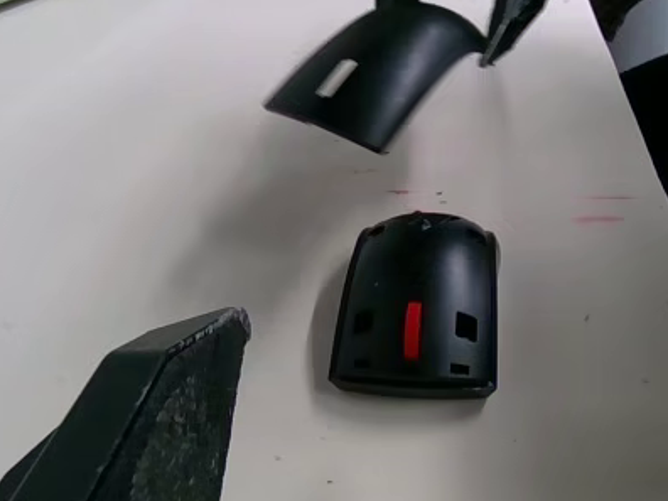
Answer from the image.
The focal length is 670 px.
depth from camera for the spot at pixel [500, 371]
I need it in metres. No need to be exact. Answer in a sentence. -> The spot at pixel [500, 371] lies at roughly 0.23 metres from the camera.
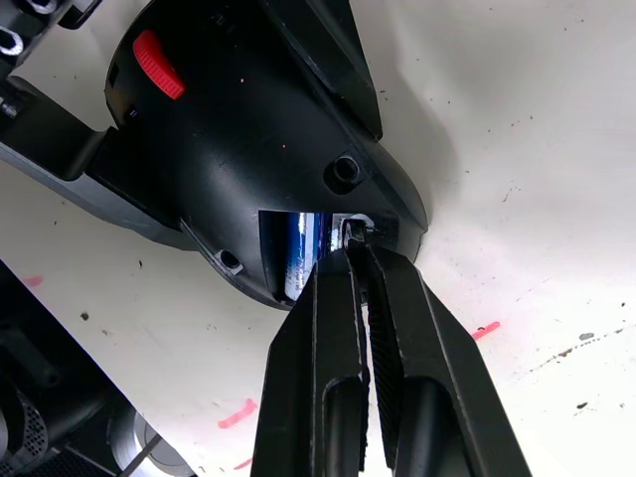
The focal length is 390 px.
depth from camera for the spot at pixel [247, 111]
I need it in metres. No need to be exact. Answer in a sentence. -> The spot at pixel [247, 111] lies at roughly 0.10 metres from the camera.
